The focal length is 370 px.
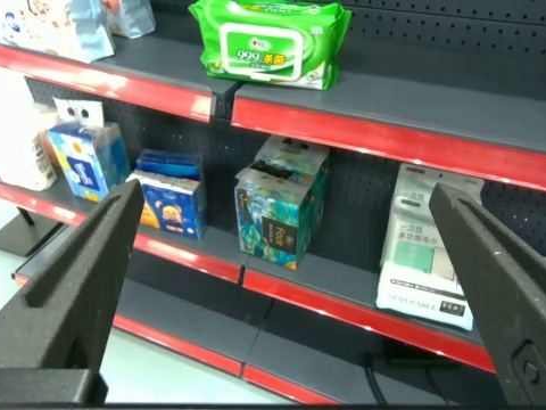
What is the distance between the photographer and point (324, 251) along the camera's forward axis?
811mm

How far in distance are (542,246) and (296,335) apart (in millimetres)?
612

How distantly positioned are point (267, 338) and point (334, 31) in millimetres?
796

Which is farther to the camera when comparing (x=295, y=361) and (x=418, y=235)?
(x=295, y=361)

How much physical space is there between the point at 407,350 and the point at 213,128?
774 mm

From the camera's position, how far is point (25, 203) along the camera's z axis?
906 mm

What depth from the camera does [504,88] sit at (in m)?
0.549

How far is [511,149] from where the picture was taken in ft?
1.432

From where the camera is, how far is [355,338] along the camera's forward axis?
3.386 feet

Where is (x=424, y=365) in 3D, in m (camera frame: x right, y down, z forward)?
(0.398, 0.419, 0.986)

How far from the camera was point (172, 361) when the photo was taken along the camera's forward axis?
3.420ft

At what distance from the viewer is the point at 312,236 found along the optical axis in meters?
0.832

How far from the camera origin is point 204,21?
0.499m

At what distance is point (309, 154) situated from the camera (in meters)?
0.751

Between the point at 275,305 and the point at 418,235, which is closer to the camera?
the point at 418,235

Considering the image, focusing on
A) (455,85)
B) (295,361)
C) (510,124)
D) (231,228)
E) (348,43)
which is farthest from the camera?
(295,361)

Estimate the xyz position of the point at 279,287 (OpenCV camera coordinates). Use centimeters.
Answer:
(1.3, 16.5, 75.0)

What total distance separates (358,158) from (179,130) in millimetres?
442

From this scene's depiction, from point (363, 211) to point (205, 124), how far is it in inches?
16.83

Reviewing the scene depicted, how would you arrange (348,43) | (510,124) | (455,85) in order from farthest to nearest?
(348,43), (455,85), (510,124)

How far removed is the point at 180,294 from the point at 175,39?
713mm

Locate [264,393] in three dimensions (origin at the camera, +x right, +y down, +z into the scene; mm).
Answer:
(-22, 504, 995)

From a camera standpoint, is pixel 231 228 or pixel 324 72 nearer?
pixel 324 72
